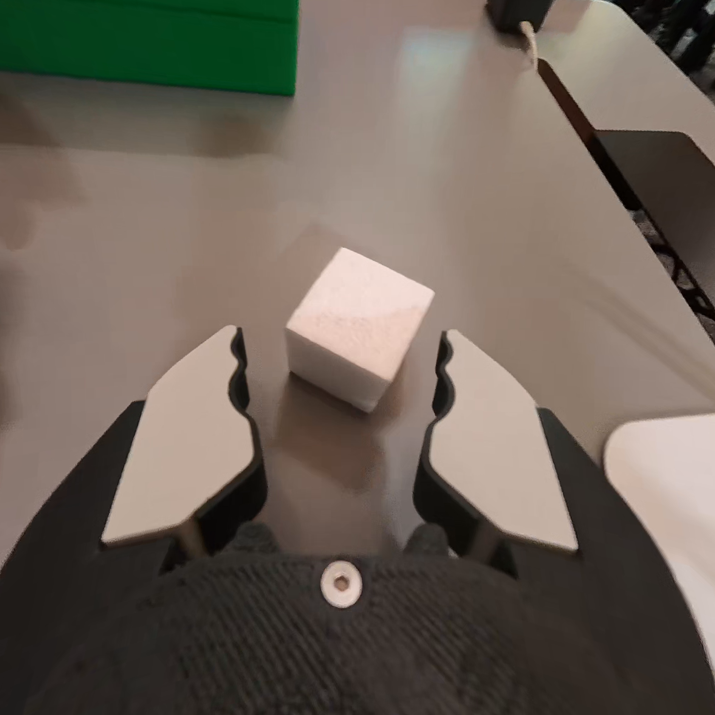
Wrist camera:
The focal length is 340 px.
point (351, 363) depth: 132 millimetres
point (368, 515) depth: 155 millimetres
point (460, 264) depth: 225 millimetres
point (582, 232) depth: 252 millimetres
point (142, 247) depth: 197 millimetres
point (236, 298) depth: 191 millimetres
